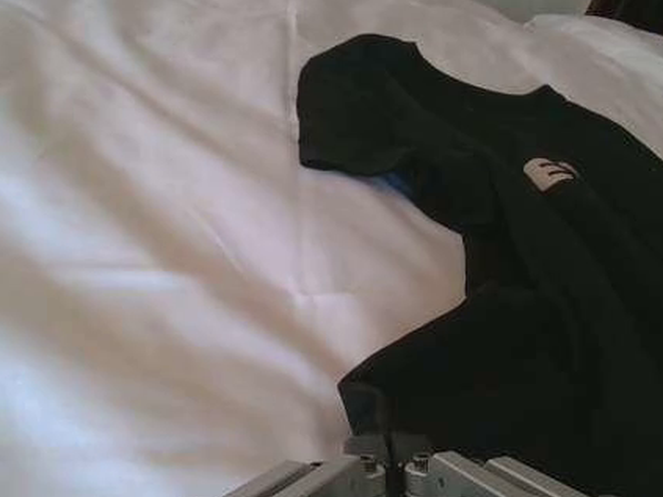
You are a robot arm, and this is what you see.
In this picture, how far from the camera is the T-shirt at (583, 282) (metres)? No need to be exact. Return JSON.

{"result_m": 0.35}

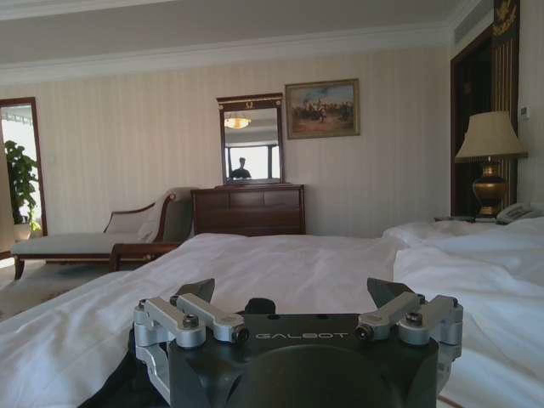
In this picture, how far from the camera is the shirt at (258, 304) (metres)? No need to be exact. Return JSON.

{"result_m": 0.60}

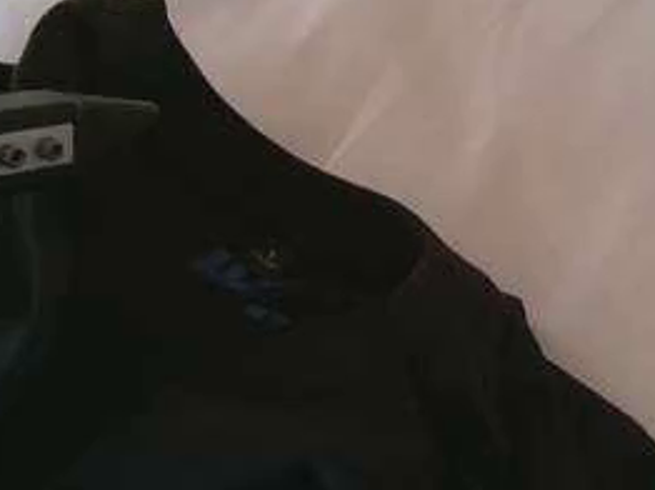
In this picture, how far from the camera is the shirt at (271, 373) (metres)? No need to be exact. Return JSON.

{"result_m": 0.25}

